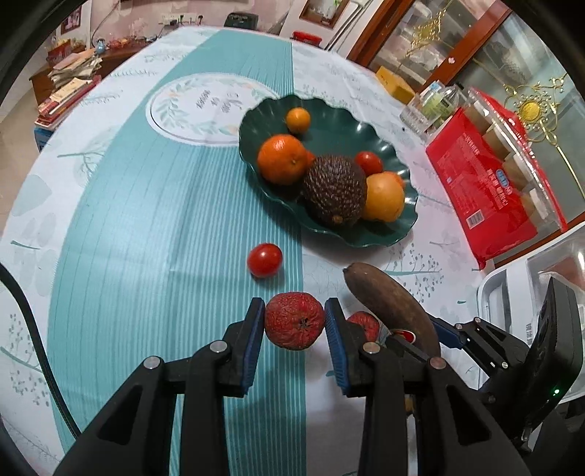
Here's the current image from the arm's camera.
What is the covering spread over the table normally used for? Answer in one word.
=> Protection
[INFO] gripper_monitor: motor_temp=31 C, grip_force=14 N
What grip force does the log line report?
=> 14 N
What is the depth value of pixel (255, 270) (cm)? Return JSON.
=> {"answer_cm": 16.7}
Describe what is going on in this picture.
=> A black gripper is holding a round, rough dark red object above a table with a teal and white floral covering. A dark green bowl of fruit and other round items sits further back, with a small red tomato-like item on the table in front of it. A second black gripper at the right is close to a long brown object.
Farther one, the tablecloth @ (146, 220) or the wrinkled red lychee @ (294, 320)? Return JSON.
=> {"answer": "tablecloth"}
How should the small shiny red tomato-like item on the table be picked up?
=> Gently, without squeezing it hard.
Of pixel (259, 322) and pixel (447, 170), which is a longer way from the camera? Return JSON.
=> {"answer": "pixel (447, 170)"}
